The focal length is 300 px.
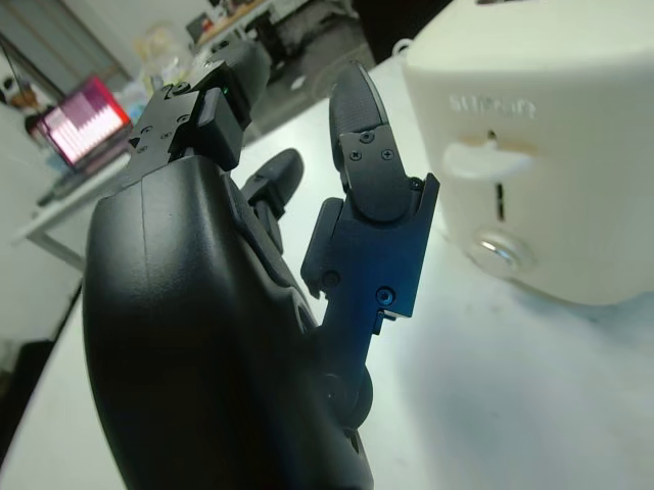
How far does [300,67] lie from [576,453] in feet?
8.289

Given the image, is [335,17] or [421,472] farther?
[335,17]

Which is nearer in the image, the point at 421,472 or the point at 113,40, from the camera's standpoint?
the point at 421,472

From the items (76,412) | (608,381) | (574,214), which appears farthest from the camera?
(76,412)

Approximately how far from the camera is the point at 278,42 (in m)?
2.362

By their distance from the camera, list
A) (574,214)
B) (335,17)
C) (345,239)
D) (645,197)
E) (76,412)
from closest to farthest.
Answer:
1. (345,239)
2. (645,197)
3. (574,214)
4. (76,412)
5. (335,17)

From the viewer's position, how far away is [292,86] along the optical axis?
2111mm

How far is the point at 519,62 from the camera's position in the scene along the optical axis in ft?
0.336

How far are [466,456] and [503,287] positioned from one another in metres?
0.103

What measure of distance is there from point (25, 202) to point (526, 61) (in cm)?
230.1

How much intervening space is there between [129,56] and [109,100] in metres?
2.215

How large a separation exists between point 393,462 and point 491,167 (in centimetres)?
16.8

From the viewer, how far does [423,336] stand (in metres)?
0.205

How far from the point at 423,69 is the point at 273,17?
281.5cm

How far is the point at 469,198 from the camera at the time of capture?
0.167 metres

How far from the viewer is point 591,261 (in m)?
0.140

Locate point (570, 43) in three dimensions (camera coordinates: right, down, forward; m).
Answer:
(0.081, -0.062, 0.095)

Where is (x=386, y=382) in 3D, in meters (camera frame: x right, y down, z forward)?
(0.044, 0.095, 0.198)

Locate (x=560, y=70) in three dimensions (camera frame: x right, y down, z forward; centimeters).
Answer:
(7.6, -5.2, 9.4)

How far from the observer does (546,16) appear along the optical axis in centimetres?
10.9

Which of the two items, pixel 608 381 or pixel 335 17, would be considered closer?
pixel 608 381

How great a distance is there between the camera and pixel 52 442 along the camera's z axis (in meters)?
0.333

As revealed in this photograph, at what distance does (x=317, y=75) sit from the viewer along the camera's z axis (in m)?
2.017
